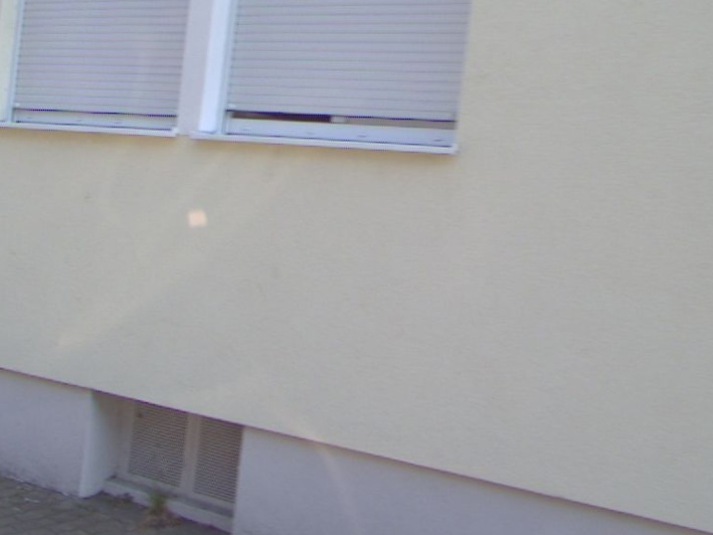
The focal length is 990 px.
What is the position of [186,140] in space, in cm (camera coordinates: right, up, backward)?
(-82, 59, -487)

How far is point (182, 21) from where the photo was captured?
16.6ft

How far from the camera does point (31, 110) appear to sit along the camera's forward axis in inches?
221

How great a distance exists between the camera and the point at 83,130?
18.0 feet

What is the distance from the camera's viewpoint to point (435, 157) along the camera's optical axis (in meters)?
4.15

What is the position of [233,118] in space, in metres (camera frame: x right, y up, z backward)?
(-0.59, 0.70, -4.89)

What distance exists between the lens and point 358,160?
14.4 ft

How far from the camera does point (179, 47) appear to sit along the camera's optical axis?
199 inches

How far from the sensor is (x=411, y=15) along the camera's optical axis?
440 centimetres

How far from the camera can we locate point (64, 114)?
5460 mm

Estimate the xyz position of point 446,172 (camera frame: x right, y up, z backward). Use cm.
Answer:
(38, 38, -415)

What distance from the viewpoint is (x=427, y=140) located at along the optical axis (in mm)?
4353
